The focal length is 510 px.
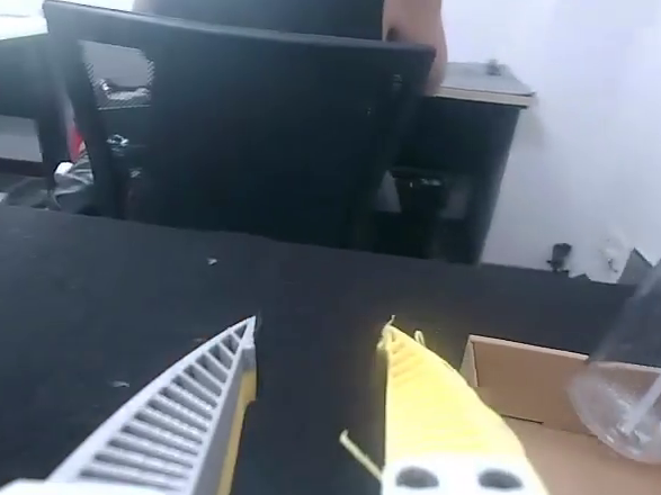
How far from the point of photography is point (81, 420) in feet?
0.893

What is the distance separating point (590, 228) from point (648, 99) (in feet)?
1.434

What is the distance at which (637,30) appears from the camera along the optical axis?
1.392 meters

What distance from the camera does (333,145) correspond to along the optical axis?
0.665 meters

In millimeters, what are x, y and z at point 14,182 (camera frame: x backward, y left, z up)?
(-1700, 1071, 219)

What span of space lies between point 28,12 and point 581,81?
1.729 m

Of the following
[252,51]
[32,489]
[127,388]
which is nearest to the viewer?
[32,489]

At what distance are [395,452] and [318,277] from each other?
331 mm

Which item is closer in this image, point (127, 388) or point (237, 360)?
point (237, 360)

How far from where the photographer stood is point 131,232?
1.473 ft

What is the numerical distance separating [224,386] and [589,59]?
1.677m

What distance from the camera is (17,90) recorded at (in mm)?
1433

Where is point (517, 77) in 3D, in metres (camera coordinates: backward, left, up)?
(-1.603, -0.580, 0.530)

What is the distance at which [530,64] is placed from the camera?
157.3 cm

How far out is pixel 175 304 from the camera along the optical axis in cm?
36.7

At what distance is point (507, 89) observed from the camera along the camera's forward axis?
56.35 inches

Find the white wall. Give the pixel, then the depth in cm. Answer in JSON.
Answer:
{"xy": [575, 120], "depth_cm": 155.0}

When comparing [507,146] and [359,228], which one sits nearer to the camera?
[359,228]
